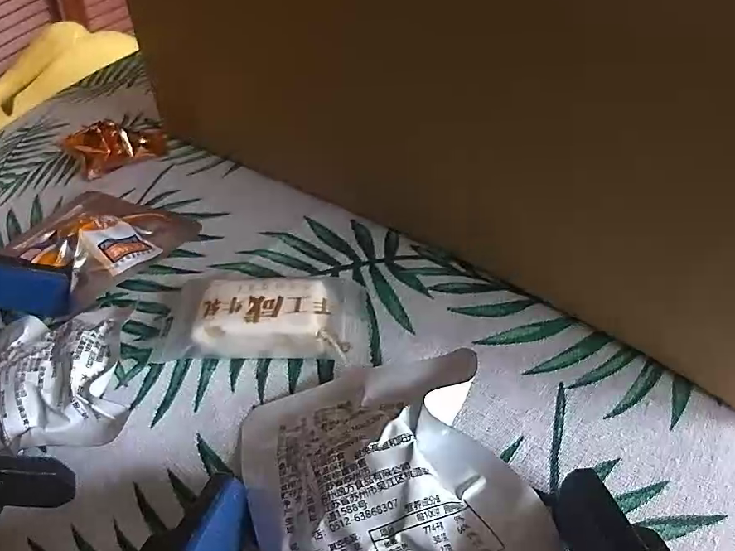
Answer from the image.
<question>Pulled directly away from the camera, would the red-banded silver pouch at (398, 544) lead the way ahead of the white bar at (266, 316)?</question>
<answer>no</answer>
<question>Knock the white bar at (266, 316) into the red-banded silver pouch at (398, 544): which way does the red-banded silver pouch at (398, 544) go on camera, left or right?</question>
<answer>right</answer>
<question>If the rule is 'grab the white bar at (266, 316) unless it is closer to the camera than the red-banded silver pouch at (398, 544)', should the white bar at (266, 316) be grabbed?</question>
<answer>yes</answer>
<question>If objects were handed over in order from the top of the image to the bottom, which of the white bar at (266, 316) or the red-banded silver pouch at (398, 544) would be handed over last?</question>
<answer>the red-banded silver pouch</answer>
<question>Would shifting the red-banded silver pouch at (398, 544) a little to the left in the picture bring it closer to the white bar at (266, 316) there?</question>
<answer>yes</answer>
